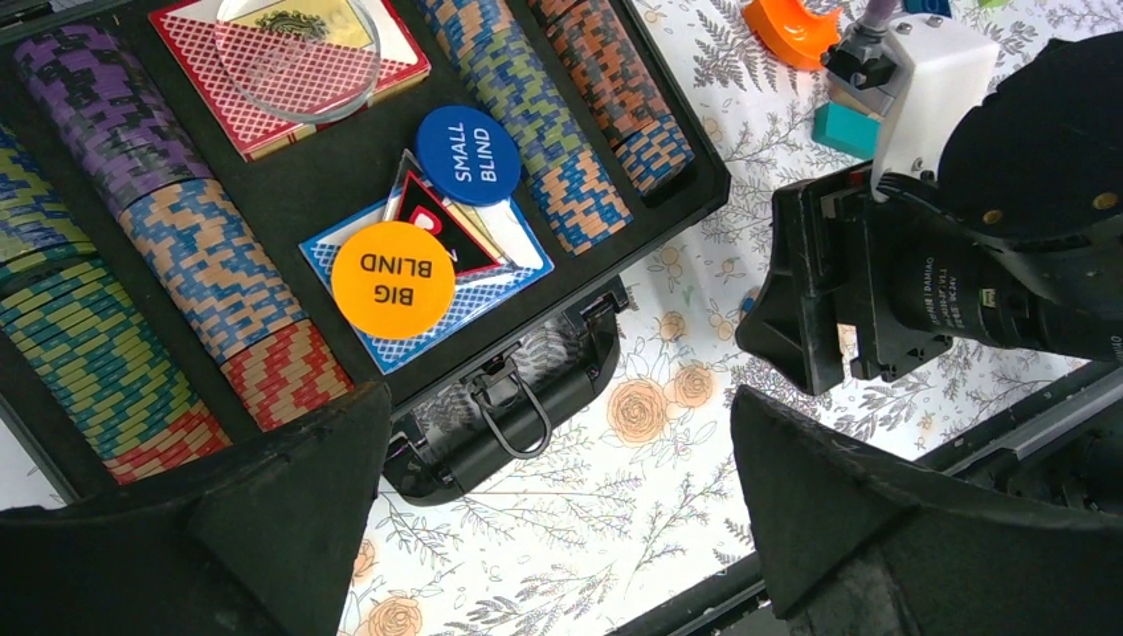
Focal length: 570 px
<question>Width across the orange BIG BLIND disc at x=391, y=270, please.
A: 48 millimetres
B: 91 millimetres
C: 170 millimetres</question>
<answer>A: 48 millimetres</answer>
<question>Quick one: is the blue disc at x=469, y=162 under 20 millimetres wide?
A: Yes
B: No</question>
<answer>B: No</answer>
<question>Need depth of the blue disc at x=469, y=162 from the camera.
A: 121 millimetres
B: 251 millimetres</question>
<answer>B: 251 millimetres</answer>
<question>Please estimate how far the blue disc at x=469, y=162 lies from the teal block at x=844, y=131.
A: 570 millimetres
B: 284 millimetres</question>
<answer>B: 284 millimetres</answer>
